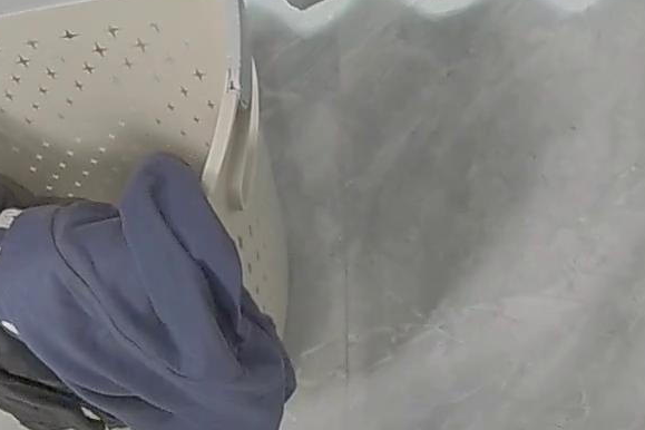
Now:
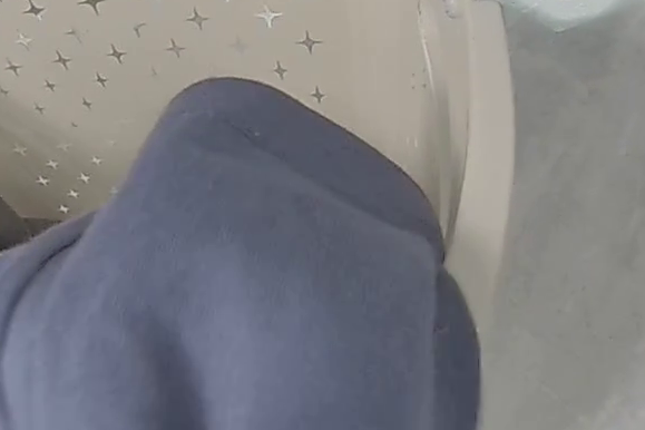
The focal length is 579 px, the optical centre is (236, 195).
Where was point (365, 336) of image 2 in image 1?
[151, 225]
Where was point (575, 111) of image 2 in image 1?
[434, 90]
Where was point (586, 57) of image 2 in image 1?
[450, 43]
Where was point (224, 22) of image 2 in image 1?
[144, 65]
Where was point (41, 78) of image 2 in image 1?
[29, 102]
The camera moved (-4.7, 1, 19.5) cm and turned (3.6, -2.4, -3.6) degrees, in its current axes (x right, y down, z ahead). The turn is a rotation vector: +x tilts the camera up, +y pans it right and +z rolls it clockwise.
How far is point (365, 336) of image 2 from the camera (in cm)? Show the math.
Match in image 1: (151, 225)
Lens distortion: small
Without the rotation = (151, 225) rotated by (-3.6, 2.4, 3.6) degrees = (172, 257)
Disparity in x = 172 − 365 = -193 px
Pixels from centre = 172 − 236 = -64 px
Depth = (focal length × move right − pixels from centre × move ahead) / disparity = (579 × (-4.7) − (-64) × 19.5) / (-193) = (-2721.3 − (-1248)) / (-193) = -1473.3 / (-193) = 7.6 cm
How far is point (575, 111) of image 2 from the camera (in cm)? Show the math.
Match in image 1: (434, 90)
Lens distortion: too large to triangulate
Estimated depth ≈ 54.1 cm
